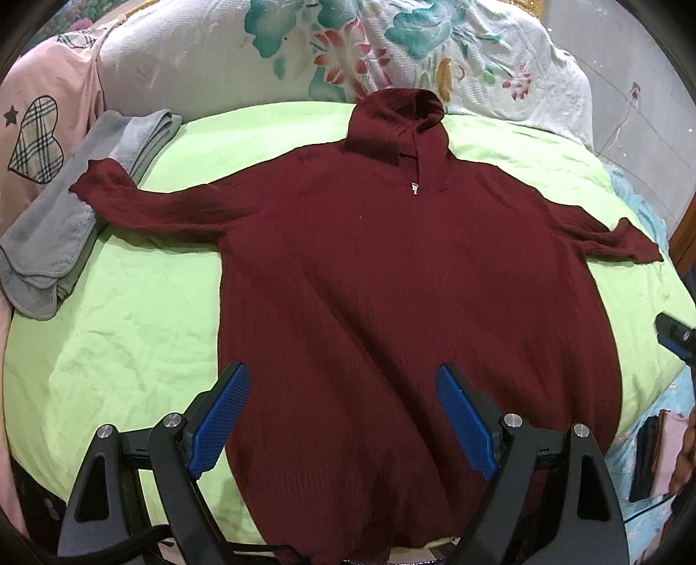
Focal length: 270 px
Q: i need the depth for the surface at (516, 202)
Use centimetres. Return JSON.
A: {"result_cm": 33.7}
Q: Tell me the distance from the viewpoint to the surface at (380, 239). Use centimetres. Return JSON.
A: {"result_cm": 28.9}
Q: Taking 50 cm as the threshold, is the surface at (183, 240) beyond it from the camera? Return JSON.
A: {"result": false}
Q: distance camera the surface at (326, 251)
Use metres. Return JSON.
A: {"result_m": 0.271}
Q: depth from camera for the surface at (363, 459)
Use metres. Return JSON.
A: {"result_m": 0.156}
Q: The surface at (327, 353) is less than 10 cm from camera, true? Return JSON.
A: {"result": false}
